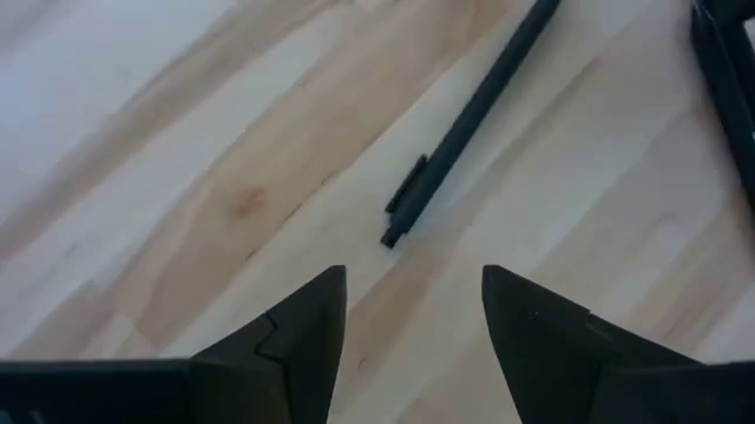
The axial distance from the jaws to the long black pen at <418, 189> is 61 millimeters.
